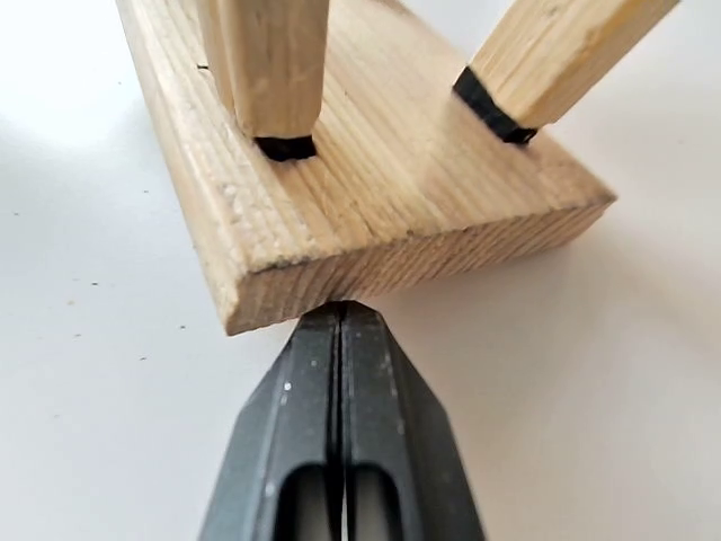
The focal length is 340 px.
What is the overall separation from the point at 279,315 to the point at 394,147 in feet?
0.185

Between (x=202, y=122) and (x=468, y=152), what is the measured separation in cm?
7.5

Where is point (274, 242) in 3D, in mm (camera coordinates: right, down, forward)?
(-16, -10, 71)

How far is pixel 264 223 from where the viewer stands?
0.240 feet

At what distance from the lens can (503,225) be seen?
0.094 m

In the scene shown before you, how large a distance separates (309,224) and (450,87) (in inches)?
3.54

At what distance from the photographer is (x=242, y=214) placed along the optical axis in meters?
0.073

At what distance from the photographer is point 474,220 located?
88mm

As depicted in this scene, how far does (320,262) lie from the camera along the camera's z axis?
0.073 m

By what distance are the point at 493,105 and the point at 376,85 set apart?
0.127ft

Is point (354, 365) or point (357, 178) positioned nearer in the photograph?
point (354, 365)

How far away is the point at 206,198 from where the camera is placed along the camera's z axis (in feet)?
0.245

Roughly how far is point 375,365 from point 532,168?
0.085 metres

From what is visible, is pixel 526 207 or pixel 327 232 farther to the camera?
pixel 526 207

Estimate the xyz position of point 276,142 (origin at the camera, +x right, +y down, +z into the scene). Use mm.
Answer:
(-18, -36, 84)

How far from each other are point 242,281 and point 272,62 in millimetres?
44

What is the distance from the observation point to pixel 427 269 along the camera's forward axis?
3.82 inches

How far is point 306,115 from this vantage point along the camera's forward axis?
3.17 inches

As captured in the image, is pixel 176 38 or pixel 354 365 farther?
pixel 176 38

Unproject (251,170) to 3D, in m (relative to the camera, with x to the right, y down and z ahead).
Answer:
(-0.023, -0.028, 0.080)

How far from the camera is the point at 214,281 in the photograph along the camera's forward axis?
8.1 cm
